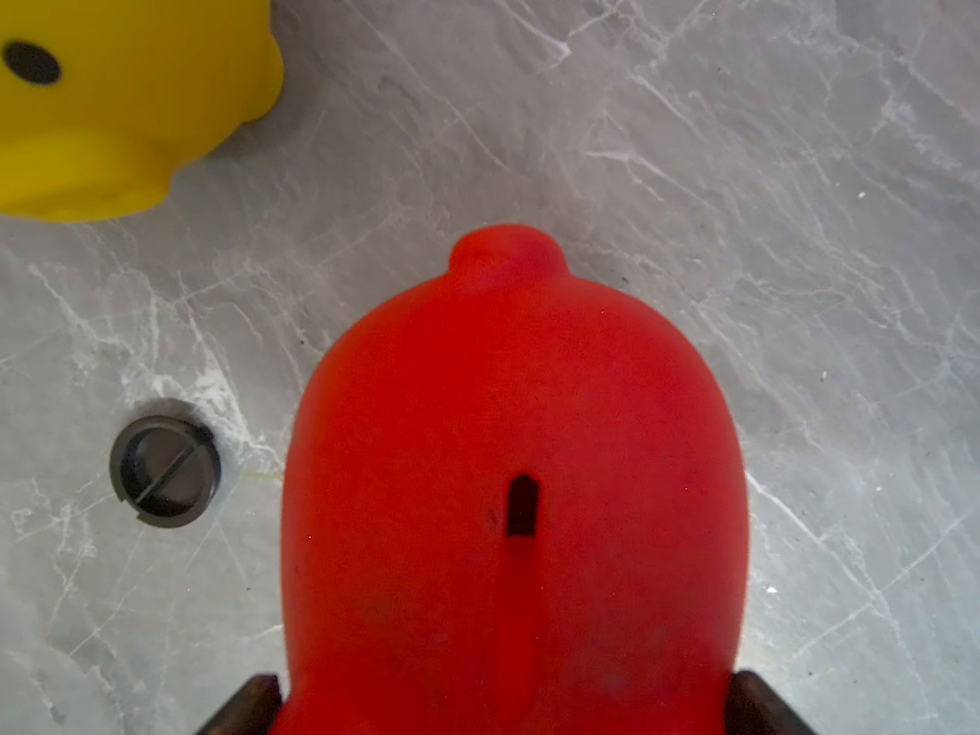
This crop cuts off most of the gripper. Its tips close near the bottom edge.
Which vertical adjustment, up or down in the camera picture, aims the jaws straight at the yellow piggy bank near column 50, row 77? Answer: up
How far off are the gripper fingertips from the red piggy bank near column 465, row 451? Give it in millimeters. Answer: 50
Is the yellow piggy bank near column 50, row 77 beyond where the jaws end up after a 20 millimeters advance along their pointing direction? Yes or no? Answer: yes
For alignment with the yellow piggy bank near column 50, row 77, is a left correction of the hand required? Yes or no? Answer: yes
